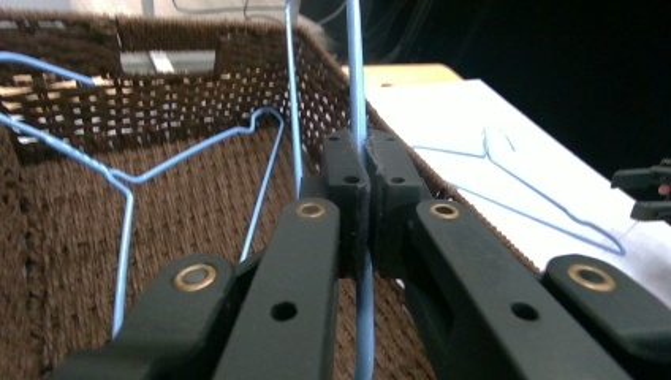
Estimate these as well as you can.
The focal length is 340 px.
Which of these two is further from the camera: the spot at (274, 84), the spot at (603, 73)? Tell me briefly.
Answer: My answer is the spot at (603, 73).
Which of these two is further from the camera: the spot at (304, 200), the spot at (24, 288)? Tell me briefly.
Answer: My answer is the spot at (24, 288).
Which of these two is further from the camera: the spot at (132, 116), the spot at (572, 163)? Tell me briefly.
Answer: My answer is the spot at (572, 163).
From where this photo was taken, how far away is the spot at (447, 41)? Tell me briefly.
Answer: 1483 mm.
